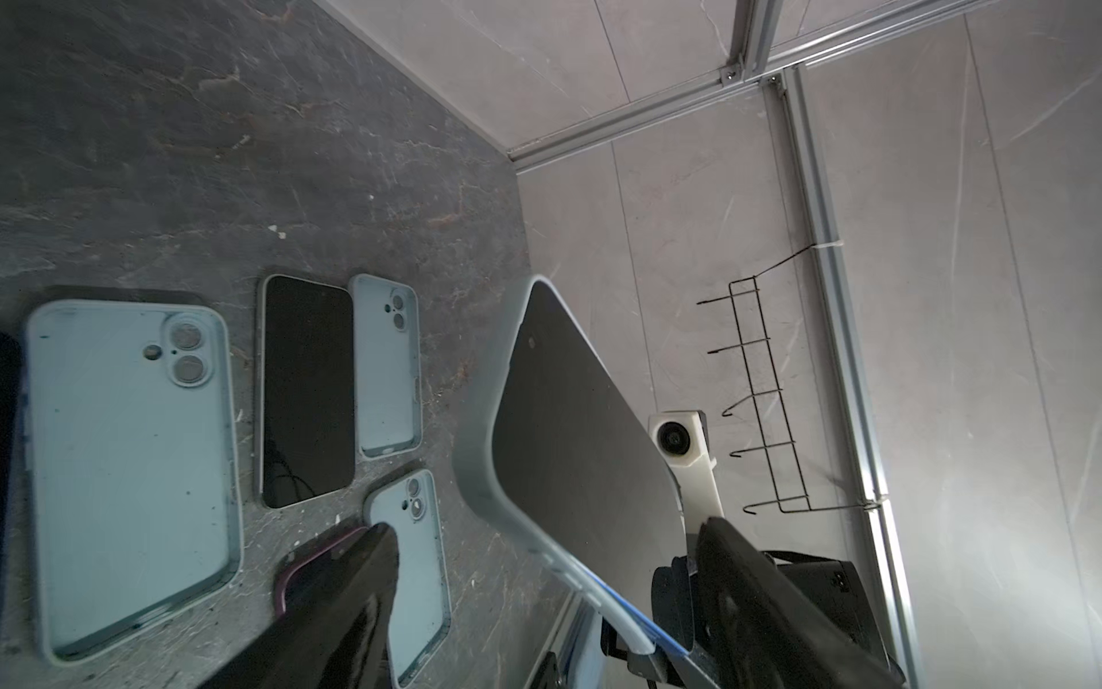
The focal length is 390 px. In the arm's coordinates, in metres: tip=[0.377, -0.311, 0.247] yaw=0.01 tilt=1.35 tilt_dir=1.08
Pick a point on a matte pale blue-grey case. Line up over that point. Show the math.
Matte pale blue-grey case: pixel (132, 446)
Spot straight below the gripper: (86, 570)
Offset right in the picture ≈ -0.008 m (measured in the arm's xy plane; from this camera angle, the point appears right of the landing spot)
Offset up in the picture ≈ 0.050 m
Picture right, in the arm's axes = (cos(yaw), sin(yaw)) = (cos(0.01), sin(0.01)) = (1.000, 0.010)
Picture up, in the arm's axes = (-sin(yaw), cos(yaw)) = (-0.010, 1.000)
Move = offset right × picture right + offset up × picture up = -0.008 × (1.000, 0.010) + 0.050 × (-0.010, 1.000) = (-0.009, 0.050) m
Goal = tip + move = (0.377, -0.311) + (-0.009, 0.050) = (0.368, -0.261) m
Length of the move = √((-0.009)² + 0.050²) = 0.051 m
Lined up before moving (within 0.02 m)? 0.051 ≥ 0.02, so no
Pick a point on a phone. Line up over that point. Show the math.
Phone: pixel (304, 432)
Spot straight below the gripper: (86, 570)
Offset right in the picture ≈ 0.073 m
Offset up in the picture ≈ 0.079 m
Picture right, in the arm's axes = (cos(yaw), sin(yaw)) = (cos(0.01), sin(0.01)) = (1.000, 0.010)
Picture up, in the arm's axes = (-sin(yaw), cos(yaw)) = (-0.010, 1.000)
Move = offset right × picture right + offset up × picture up = 0.073 × (1.000, 0.010) + 0.079 × (-0.010, 1.000) = (0.072, 0.080) m
Goal = tip + move = (0.377, -0.311) + (0.072, 0.080) = (0.449, -0.231) m
Length of the move = √(0.072² + 0.080²) = 0.108 m
Lined up before moving (within 0.02 m)? 0.108 ≥ 0.02, so no
